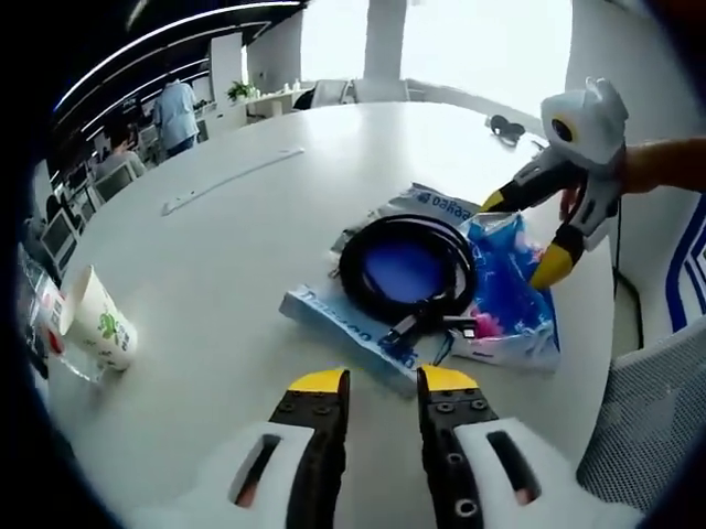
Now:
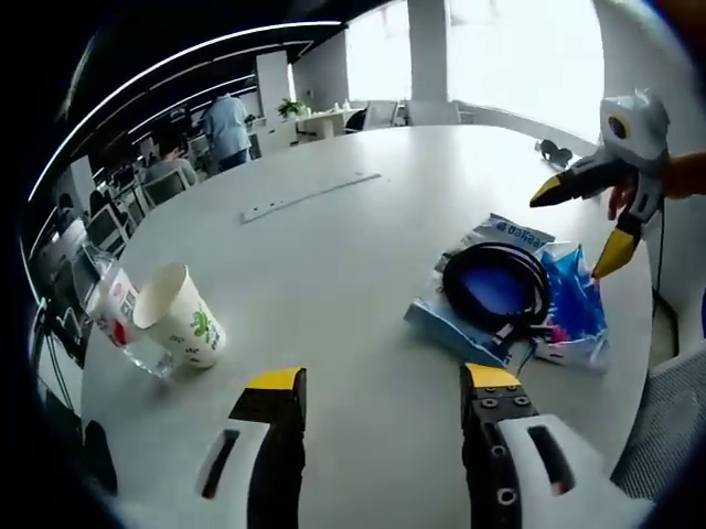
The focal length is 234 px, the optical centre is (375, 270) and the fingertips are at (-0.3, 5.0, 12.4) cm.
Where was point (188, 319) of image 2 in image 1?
[95, 322]
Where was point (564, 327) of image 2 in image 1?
[495, 317]
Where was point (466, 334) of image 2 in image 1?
[354, 329]
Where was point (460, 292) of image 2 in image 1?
[359, 276]
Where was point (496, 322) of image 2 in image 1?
[400, 312]
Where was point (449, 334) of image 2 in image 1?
[330, 329]
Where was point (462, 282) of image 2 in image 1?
[364, 263]
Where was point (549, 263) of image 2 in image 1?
[479, 238]
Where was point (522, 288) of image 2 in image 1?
[439, 267]
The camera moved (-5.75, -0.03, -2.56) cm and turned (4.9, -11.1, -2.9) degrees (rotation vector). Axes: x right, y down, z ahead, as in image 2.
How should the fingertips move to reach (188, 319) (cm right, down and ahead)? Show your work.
Match in image 1: (95, 322)
Lens distortion: too large to triangulate
Estimated depth ≈ 13.3 cm
Right of the camera ≈ -14.4 cm
Down from the camera ≈ 3.7 cm
From the fingertips = (right, down, depth) - fingertips = (-14.4, 3.7, 13.3) - (-0.3, 5.0, 12.4) = (-14.1, -1.3, 0.9) cm
Would closing now pinch that exact spot? no
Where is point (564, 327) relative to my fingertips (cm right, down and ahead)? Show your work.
Match in image 1: (495, 317)
Lens distortion: too large to triangulate
Estimated depth ≈ 15.9 cm
Right of the camera ≈ 17.4 cm
Down from the camera ≈ 5.3 cm
From the fingertips = (right, down, depth) - fingertips = (17.4, 5.3, 15.9) - (-0.3, 5.0, 12.4) = (17.7, 0.3, 3.5) cm
Would closing now pinch that exact spot? no
